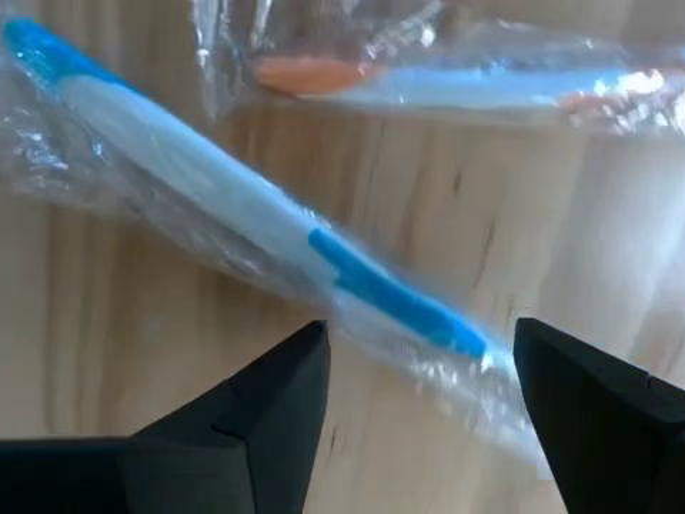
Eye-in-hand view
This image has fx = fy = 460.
Prompt: Let's figure out how wide the blue-bristled toothbrush near (166, 147) is. Report lengths in mm. Tell me briefly.
Response: About 12 mm.

Prompt: What's the overall length of the blue-bristled toothbrush near (166, 147) (mm)? Answer in a sentence.
Response: It measures roughly 118 mm.

Prompt: Depth reading at the blue-bristled toothbrush near (166, 147) (mm)? Answer in a sentence.
Response: Its depth is about 85 mm.

